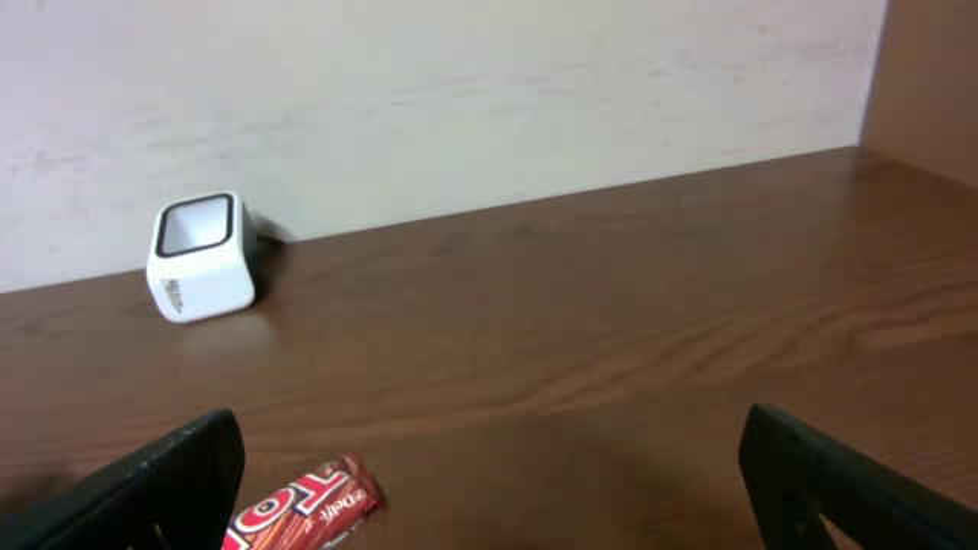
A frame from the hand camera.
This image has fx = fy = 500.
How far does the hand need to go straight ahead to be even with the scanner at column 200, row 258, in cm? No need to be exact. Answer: About 34 centimeters.
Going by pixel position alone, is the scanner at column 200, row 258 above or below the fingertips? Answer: In the photo, the scanner at column 200, row 258 is above the fingertips.
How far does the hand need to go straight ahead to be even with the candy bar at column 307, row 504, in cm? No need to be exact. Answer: About 11 centimeters.
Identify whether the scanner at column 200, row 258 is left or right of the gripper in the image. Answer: Left, I think.
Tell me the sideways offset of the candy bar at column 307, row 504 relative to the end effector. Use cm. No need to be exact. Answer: Just about 9 centimeters to the left.
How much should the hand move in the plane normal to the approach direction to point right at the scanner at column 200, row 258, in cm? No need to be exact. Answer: You'd move 26 centimeters to the left and 10 centimeters down.
